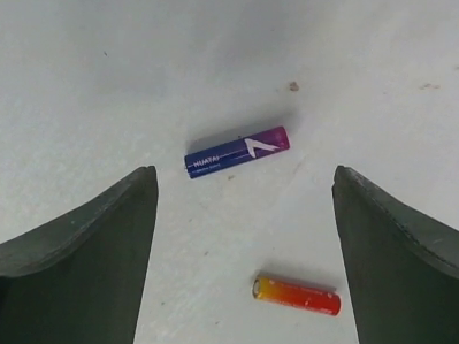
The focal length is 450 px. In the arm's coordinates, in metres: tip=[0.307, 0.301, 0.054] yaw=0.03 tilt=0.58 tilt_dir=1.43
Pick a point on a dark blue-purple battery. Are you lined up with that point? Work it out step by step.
Dark blue-purple battery: pixel (264, 144)
Spot straight below the gripper: (236, 140)
Offset right in the picture ≈ 0.012 m
Offset up in the picture ≈ -0.001 m
Picture right, in the arm's axes = (cos(yaw), sin(yaw)) = (cos(0.03), sin(0.03)) = (1.000, 0.030)
Picture up, in the arm's axes = (-sin(yaw), cos(yaw)) = (-0.030, 1.000)
Move = offset right × picture right + offset up × picture up = 0.012 × (1.000, 0.030) + (-0.001) × (-0.030, 1.000) = (0.012, -0.001) m
New position = tip + move = (0.307, 0.301) + (0.012, -0.001) = (0.319, 0.300) m
Length of the move = √(0.012² + (-0.001)²) = 0.012 m
Lined up (within 0.02 m)? 0.012 < 0.02, so yes
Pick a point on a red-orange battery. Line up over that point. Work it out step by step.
Red-orange battery: pixel (269, 289)
Spot straight below the gripper: (236, 140)
Offset right in the picture ≈ 0.015 m
Offset up in the picture ≈ -0.074 m
Picture right, in the arm's axes = (cos(yaw), sin(yaw)) = (cos(0.03), sin(0.03)) = (1.000, 0.030)
Picture up, in the arm's axes = (-sin(yaw), cos(yaw)) = (-0.030, 1.000)
Move = offset right × picture right + offset up × picture up = 0.015 × (1.000, 0.030) + (-0.074) × (-0.030, 1.000) = (0.017, -0.074) m
New position = tip + move = (0.307, 0.301) + (0.017, -0.074) = (0.324, 0.227) m
Length of the move = √(0.017² + (-0.074)²) = 0.076 m
Lined up before the move (within 0.02 m)? 0.076 ≥ 0.02, so no
